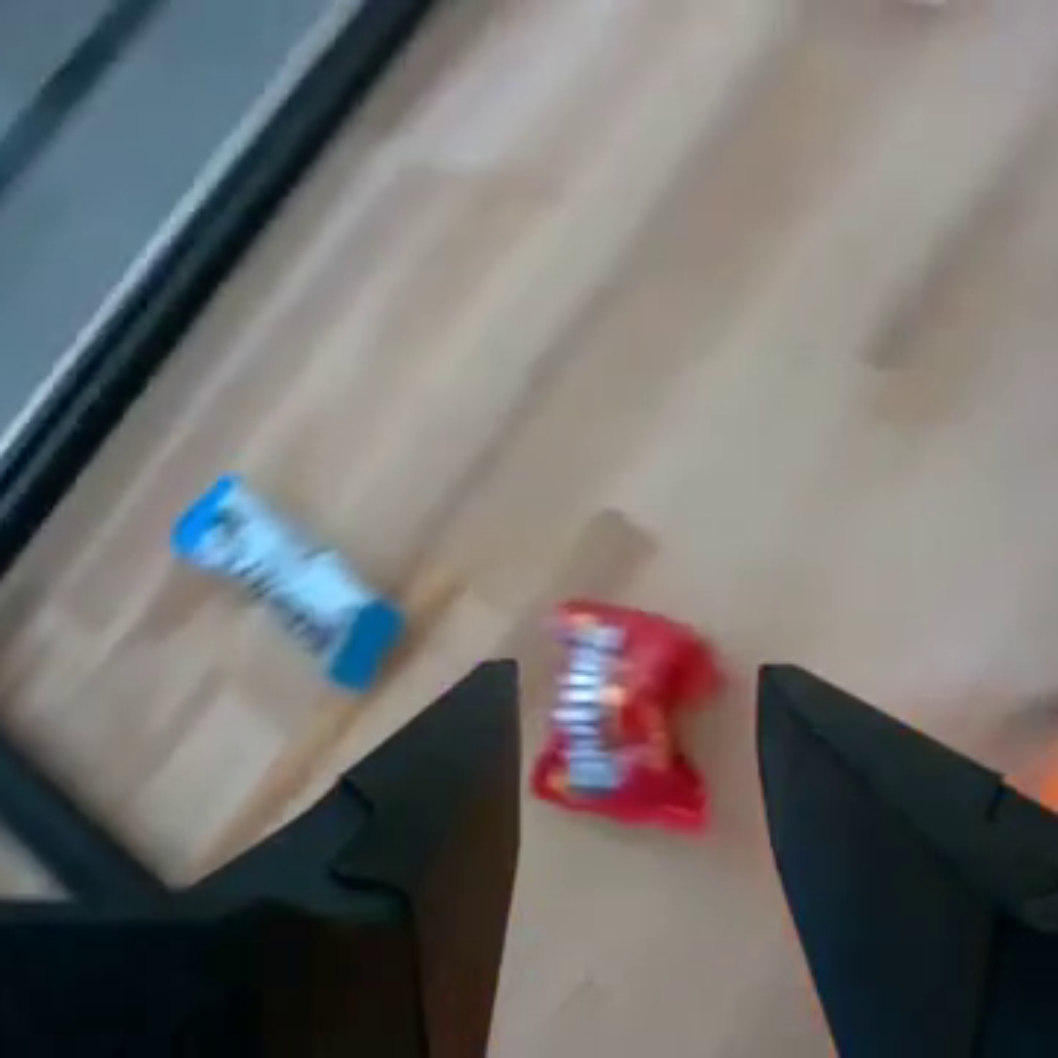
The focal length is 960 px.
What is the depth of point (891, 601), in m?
0.321
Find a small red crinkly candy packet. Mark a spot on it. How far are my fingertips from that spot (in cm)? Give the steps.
Where the fingertips would meet: at (643, 704), depth ~ 11.0 cm
Small red crinkly candy packet: at (621, 706), depth ~ 30.2 cm
Forward = object depth - fingertip depth = 30.2 - 11.0 = 19.2 cm
Right of the fingertips ~ 1.1 cm
Down from the fingertips ~ 3.4 cm
Total distance = sqrt(forward**2 + right**2 + down**2) = sqrt(19.2**2 + 1.1**2 + 3.4**2) = 19.5 cm
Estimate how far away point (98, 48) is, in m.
1.519
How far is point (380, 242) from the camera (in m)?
0.381
